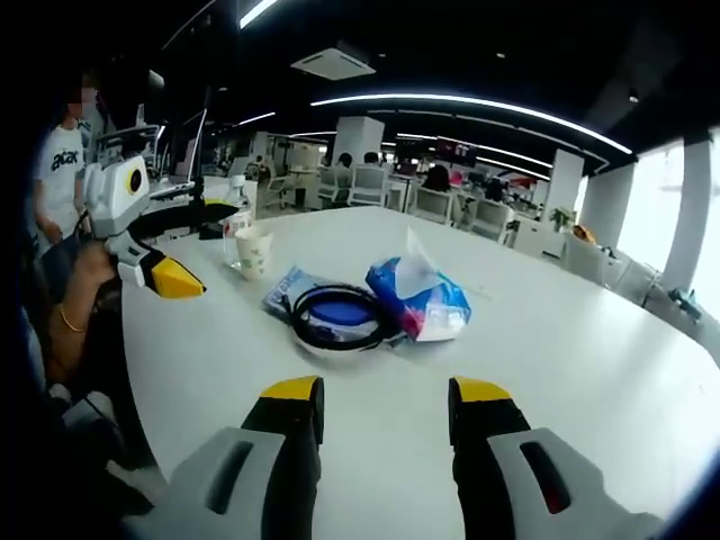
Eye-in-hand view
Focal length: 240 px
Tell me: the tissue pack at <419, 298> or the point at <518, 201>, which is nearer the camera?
I'd say the tissue pack at <419, 298>.
